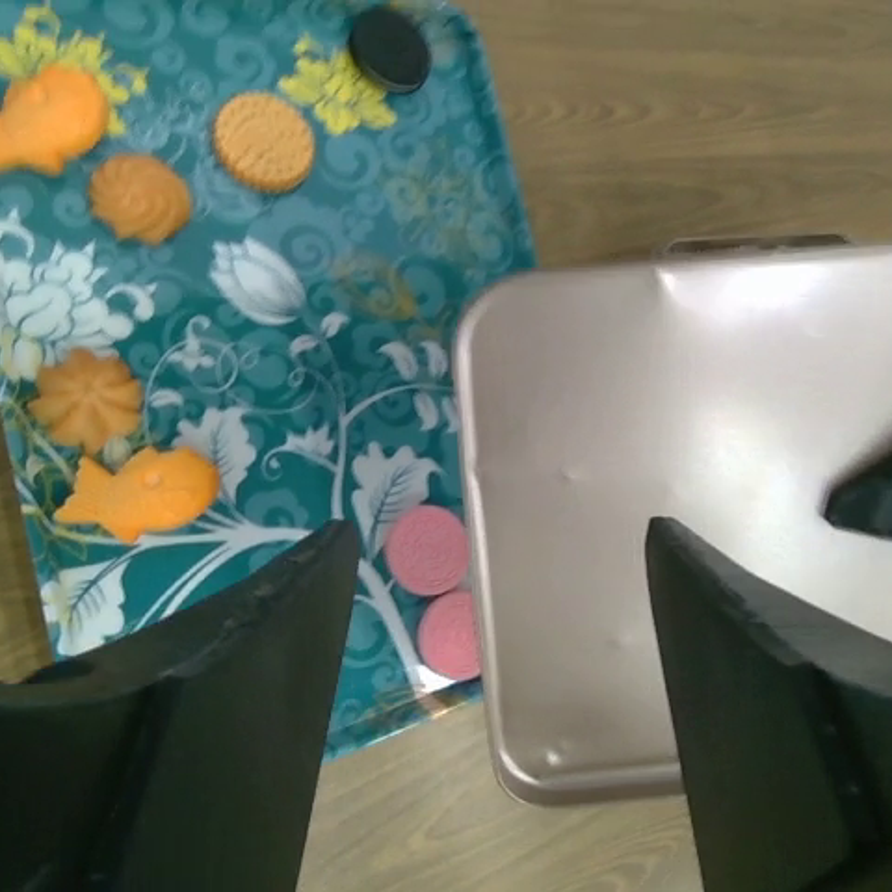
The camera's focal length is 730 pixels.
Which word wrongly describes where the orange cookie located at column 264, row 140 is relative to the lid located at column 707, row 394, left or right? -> right
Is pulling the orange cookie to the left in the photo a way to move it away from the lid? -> yes
